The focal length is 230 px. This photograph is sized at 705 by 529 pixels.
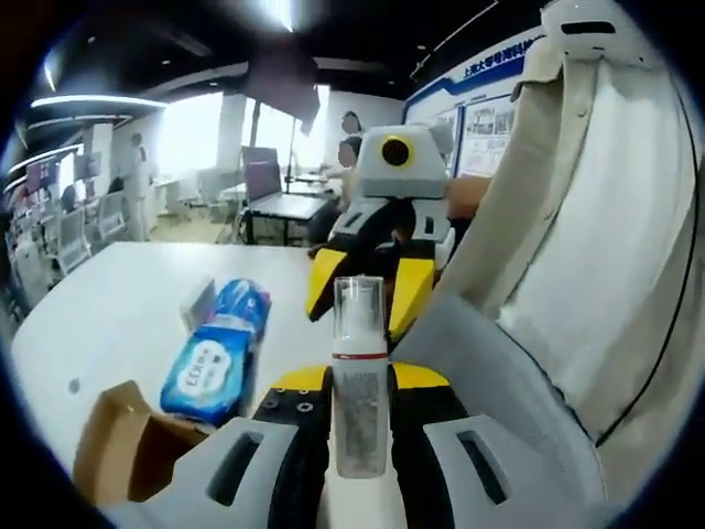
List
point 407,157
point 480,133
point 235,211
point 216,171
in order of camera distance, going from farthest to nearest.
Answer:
point 216,171, point 235,211, point 480,133, point 407,157

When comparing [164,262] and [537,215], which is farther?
[164,262]

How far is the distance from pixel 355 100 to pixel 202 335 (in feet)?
15.619

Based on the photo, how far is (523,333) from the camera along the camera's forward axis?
208mm

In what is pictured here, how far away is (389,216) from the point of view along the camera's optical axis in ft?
0.637

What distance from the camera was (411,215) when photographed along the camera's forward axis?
0.193m

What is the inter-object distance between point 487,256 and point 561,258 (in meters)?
0.102

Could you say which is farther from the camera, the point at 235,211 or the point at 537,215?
the point at 235,211

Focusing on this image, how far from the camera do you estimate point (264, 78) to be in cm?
55.3

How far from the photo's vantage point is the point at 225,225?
7.554 ft

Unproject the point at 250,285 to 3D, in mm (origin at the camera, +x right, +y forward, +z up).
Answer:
(-224, 433, -48)

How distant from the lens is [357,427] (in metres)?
0.097

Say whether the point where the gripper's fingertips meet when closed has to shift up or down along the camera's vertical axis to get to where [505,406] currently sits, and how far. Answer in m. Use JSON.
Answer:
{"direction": "down", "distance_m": 0.114}

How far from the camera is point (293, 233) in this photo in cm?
226.5

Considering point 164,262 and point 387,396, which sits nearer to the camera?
point 387,396

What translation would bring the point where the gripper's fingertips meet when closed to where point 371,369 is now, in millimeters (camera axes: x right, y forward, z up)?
(8, -19, -2)

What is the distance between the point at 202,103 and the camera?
10.333 feet

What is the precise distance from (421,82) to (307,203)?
3.481 metres

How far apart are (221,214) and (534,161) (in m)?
2.695

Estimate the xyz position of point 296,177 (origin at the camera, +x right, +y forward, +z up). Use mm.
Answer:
(-526, 1767, 691)

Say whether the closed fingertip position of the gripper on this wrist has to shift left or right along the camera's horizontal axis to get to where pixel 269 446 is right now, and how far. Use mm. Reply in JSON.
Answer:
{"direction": "left", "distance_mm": 22}

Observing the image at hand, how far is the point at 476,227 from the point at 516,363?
0.172 metres

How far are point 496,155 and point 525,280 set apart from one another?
189.3 centimetres

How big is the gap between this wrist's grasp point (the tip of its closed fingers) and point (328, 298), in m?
0.035

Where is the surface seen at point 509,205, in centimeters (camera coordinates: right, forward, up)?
(17.0, 22.2, 6.5)

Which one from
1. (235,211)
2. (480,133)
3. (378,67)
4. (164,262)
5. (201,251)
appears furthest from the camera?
(378,67)

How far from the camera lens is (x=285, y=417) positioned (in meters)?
0.062
